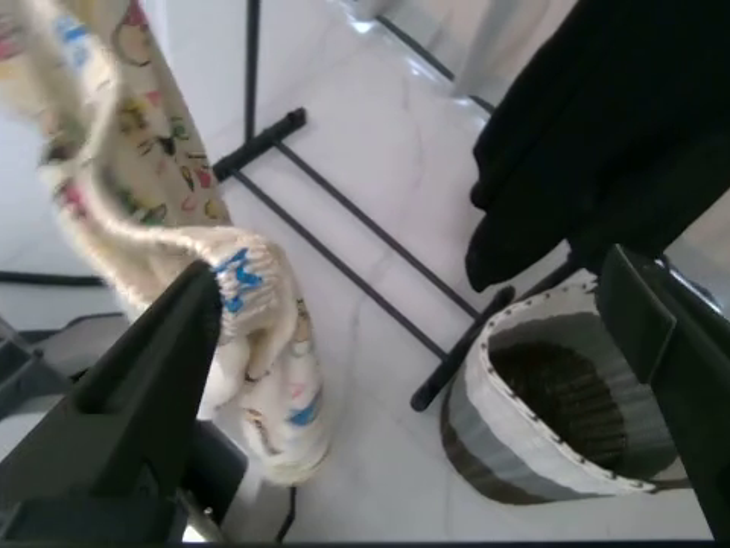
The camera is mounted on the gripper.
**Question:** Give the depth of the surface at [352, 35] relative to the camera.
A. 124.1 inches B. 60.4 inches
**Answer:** B.

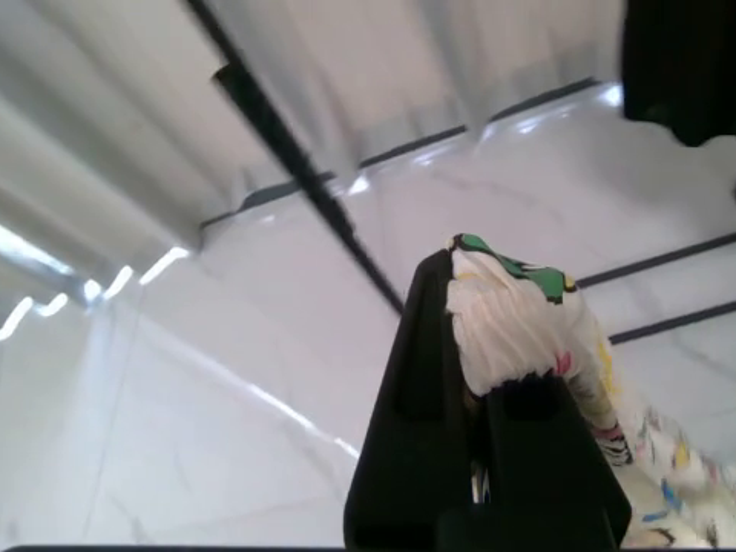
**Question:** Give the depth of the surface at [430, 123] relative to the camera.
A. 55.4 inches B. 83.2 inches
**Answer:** A.

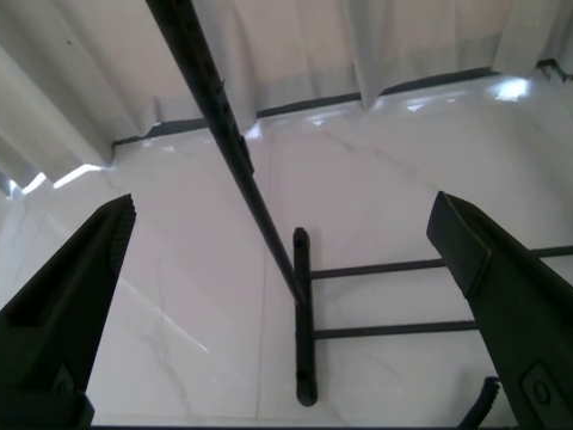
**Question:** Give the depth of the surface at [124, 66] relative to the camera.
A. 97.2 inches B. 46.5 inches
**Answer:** B.

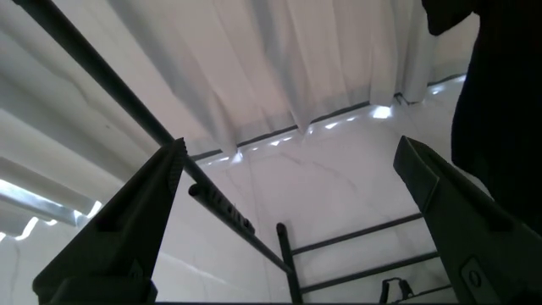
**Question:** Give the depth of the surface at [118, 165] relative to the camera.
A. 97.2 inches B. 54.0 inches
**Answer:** B.

